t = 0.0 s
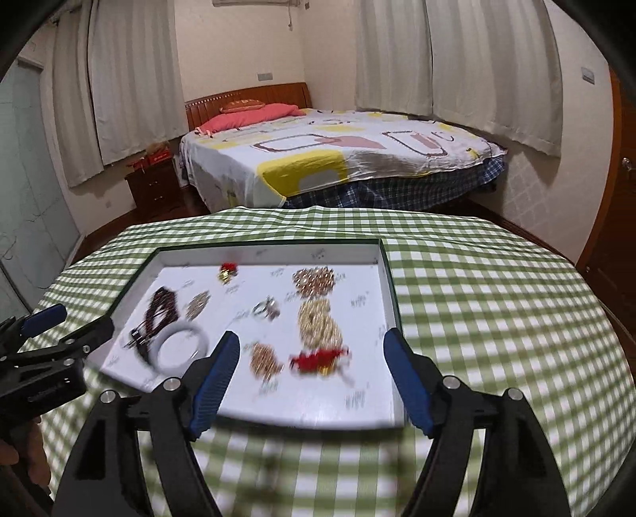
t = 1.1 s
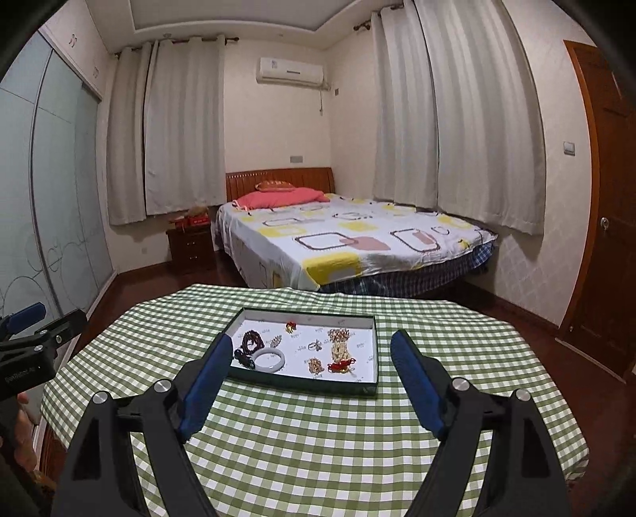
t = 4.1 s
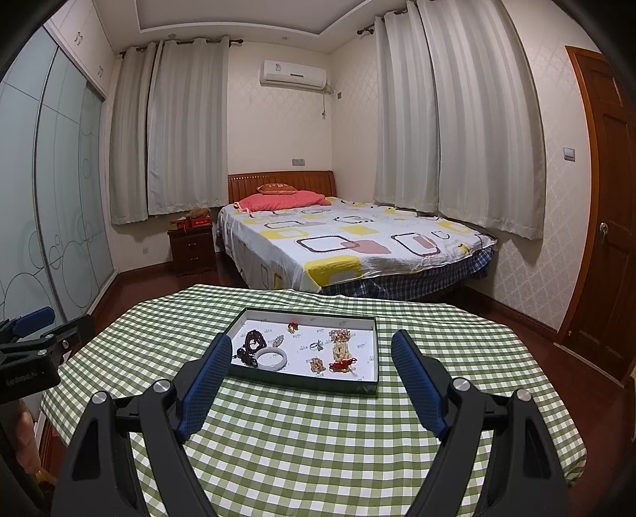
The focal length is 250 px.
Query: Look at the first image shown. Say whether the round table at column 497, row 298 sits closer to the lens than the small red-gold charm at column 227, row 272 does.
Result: Yes
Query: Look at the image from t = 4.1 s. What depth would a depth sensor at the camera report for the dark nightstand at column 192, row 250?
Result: 2239mm
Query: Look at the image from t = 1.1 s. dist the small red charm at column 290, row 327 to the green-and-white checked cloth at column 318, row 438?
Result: 300mm
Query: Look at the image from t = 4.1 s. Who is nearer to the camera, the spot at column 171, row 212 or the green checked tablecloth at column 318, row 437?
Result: The green checked tablecloth at column 318, row 437
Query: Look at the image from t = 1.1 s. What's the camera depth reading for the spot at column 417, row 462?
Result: 240mm
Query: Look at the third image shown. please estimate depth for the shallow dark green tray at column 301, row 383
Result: 400mm
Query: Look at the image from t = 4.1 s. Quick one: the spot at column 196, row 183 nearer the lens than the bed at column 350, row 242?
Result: No
